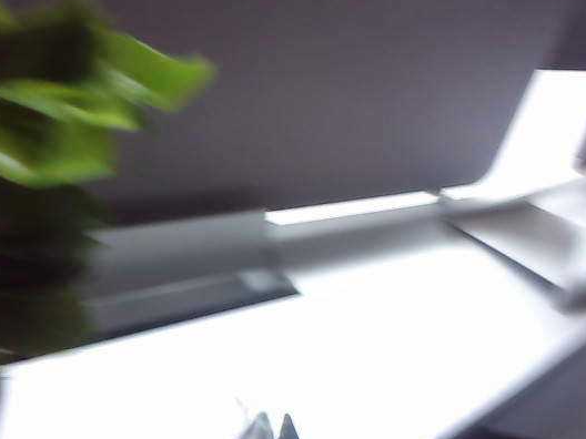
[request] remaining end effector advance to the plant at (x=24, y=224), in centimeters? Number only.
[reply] 6.6
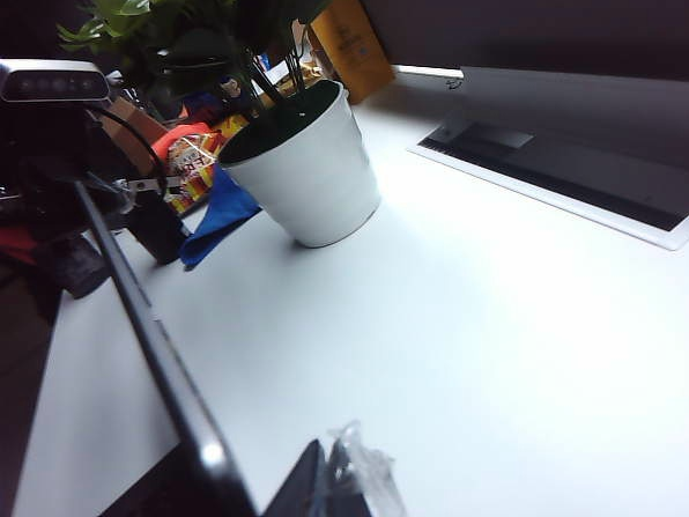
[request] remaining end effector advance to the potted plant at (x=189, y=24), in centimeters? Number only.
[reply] 37.0
